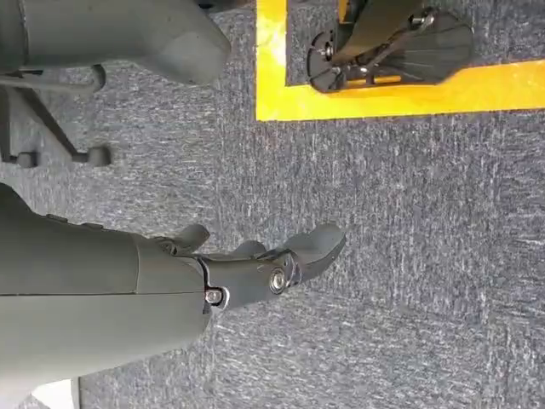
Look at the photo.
Depth estimate for the spot at pixel (x=444, y=20), please.
55.1 cm
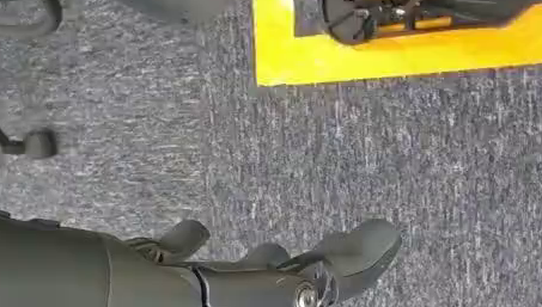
Depth estimate for the spot at pixel (x=487, y=208), please.
61.0 cm
